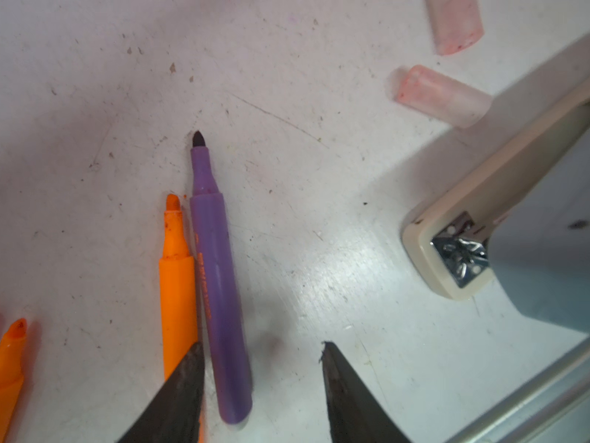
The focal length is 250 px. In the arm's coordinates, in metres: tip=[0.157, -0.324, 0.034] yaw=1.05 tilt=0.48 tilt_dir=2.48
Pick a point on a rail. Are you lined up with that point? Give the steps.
Rail: at (538, 399)
Going straight down, the gripper lands at: (256, 330)
Offset right in the picture ≈ 0.148 m
Offset up in the picture ≈ -0.039 m
Picture right, in the arm's axes = (cos(yaw), sin(yaw)) = (cos(1.05), sin(1.05)) = (0.498, 0.867)
Picture up, in the arm's axes = (-sin(yaw), cos(yaw)) = (-0.867, 0.498)
Move = offset right · picture right + offset up · picture up = 0.148 · (0.498, 0.867) + (-0.039) · (-0.867, 0.498) = (0.108, 0.109) m
New position = tip + move = (0.157, -0.324) + (0.108, 0.109) = (0.265, -0.215) m
Length of the move = √(0.108² + 0.109²) = 0.153 m
Lined up (within 0.02 m)? 0.153 ≥ 0.02, so no
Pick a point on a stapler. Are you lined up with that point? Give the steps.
Stapler: at (456, 235)
Going straight down, the gripper lands at: (256, 330)
Offset right in the picture ≈ 0.087 m
Offset up in the picture ≈ 0.043 m
Picture right, in the arm's axes = (cos(yaw), sin(yaw)) = (cos(1.05), sin(1.05)) = (0.498, 0.867)
Picture up, in the arm's axes = (-sin(yaw), cos(yaw)) = (-0.867, 0.498)
Move = offset right · picture right + offset up · picture up = 0.087 · (0.498, 0.867) + 0.043 · (-0.867, 0.498) = (0.006, 0.097) m
New position = tip + move = (0.157, -0.324) + (0.006, 0.097) = (0.163, -0.227) m
Length of the move = √(0.006² + 0.097²) = 0.097 m
Lined up (within 0.02 m)? 0.097 ≥ 0.02, so no
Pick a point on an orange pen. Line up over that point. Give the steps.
Orange pen: at (177, 299)
Going straight down, the gripper lands at: (256, 330)
Offset right in the picture ≈ -0.035 m
Offset up in the picture ≈ 0.018 m
Picture right, in the arm's axes = (cos(yaw), sin(yaw)) = (cos(1.05), sin(1.05)) = (0.498, 0.867)
Picture up, in the arm's axes = (-sin(yaw), cos(yaw)) = (-0.867, 0.498)
Move = offset right · picture right + offset up · picture up = -0.035 · (0.498, 0.867) + 0.018 · (-0.867, 0.498) = (-0.033, -0.021) m
New position = tip + move = (0.157, -0.324) + (-0.033, -0.021) = (0.124, -0.345) m
Length of the move = √((-0.033)² + (-0.021)²) = 0.039 m
Lined up to begin with (within 0.02 m)? 0.039 ≥ 0.02, so no
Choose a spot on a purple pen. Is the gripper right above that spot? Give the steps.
Purple pen: at (216, 292)
Going straight down, the gripper lands at: (256, 330)
Offset right in the picture ≈ -0.019 m
Offset up in the picture ≈ 0.020 m
Picture right, in the arm's axes = (cos(yaw), sin(yaw)) = (cos(1.05), sin(1.05)) = (0.498, 0.867)
Picture up, in the arm's axes = (-sin(yaw), cos(yaw)) = (-0.867, 0.498)
Move = offset right · picture right + offset up · picture up = -0.019 · (0.498, 0.867) + 0.020 · (-0.867, 0.498) = (-0.027, -0.007) m
New position = tip + move = (0.157, -0.324) + (-0.027, -0.007) = (0.130, -0.331) m
Length of the move = √((-0.027)² + (-0.007)²) = 0.028 m
Lined up (within 0.02 m)? 0.028 ≥ 0.02, so no
